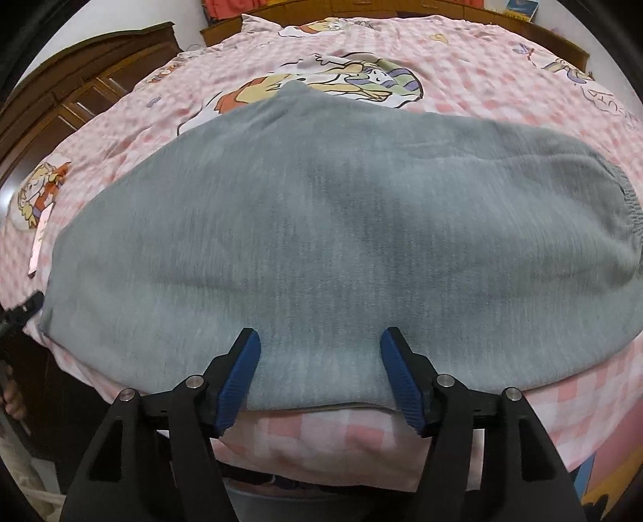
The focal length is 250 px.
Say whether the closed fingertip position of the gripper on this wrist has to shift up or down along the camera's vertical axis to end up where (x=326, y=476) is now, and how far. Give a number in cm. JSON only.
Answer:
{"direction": "down", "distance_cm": 6.4}

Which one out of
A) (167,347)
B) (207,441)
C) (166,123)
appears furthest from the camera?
(166,123)

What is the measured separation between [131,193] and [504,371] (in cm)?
27.8

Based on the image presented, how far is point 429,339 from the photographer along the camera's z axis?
3.99 inches

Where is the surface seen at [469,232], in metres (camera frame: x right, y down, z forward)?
(0.070, -0.018, 0.103)

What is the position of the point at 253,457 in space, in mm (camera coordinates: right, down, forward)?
(-36, 98, 99)

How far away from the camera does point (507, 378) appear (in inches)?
3.31

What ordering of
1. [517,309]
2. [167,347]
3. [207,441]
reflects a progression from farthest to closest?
[167,347] → [517,309] → [207,441]

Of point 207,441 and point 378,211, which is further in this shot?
point 378,211

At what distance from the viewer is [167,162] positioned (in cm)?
15.3

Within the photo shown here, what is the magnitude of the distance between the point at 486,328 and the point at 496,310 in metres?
0.01

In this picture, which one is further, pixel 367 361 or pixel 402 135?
pixel 402 135

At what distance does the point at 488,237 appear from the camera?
0.329 feet

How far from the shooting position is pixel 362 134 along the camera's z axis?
0.13m

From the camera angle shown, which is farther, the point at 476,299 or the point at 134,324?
the point at 134,324

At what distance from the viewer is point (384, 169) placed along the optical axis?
0.12 m

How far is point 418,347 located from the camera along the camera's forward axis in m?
0.10

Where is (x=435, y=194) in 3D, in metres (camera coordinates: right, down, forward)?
(0.057, -0.038, 0.111)

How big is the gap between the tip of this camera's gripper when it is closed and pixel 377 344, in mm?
34

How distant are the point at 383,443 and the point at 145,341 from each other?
0.464ft

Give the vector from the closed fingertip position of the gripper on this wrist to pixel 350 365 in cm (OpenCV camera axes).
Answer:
(1.1, 0.4, -2.9)

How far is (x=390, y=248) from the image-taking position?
0.364 feet

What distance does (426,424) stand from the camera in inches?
2.34

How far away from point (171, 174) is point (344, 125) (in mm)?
128

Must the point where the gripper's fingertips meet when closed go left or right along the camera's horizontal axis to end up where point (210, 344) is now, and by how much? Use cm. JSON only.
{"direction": "left", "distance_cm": 5.8}

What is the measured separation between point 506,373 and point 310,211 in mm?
126

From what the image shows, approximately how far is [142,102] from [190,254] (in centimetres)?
66.6
